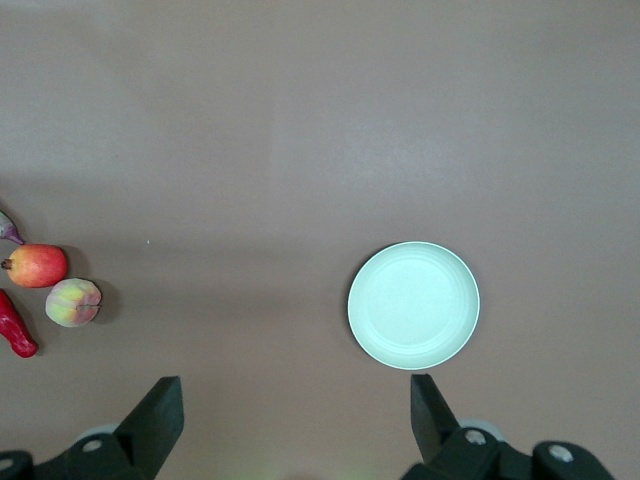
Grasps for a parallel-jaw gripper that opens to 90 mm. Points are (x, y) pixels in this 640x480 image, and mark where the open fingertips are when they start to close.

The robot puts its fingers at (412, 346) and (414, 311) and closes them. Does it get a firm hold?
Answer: No

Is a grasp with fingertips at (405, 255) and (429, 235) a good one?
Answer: No

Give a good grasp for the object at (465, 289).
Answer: [[354, 344], [378, 328]]

